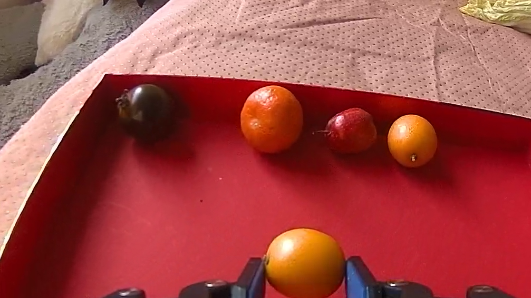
Which way the small orange fruit at (413, 140) moves to reach the dark tomato at (146, 112), left or right in the image: left.
Going from the red tray at (191, 216) to the mandarin at (271, 119) in camera left/right, up/down and forward/back terms: 2 inches right, 2 inches up and 1 inch forward.
Compared with the small red fruit at (350, 130), the red tray at (191, 216) sits to the left in the photo.
Considering only the image's vertical axis, the way the dark tomato at (146, 112) lies from the red tray at (191, 216) is up.
